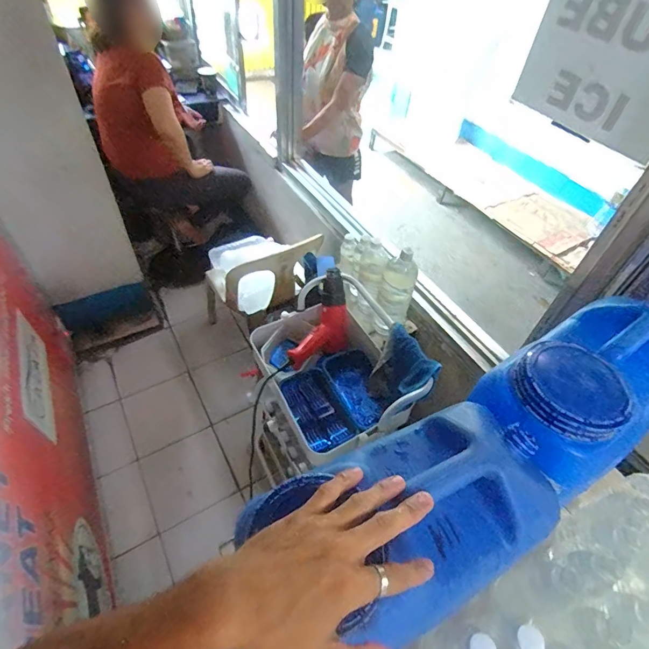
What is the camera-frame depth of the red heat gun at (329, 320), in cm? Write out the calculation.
Edge pixels: (340, 272), (294, 369)
Actual span parallel to the image plane ≈ 28.7 cm
Apparent span = √((340 − 294)² + (369 − 272)²) = 107 px
Focal length ≈ 400 px
Distance from the camera = focal length × actual span / apparent span = 400 × 28.7 / 107 = 107.3 cm
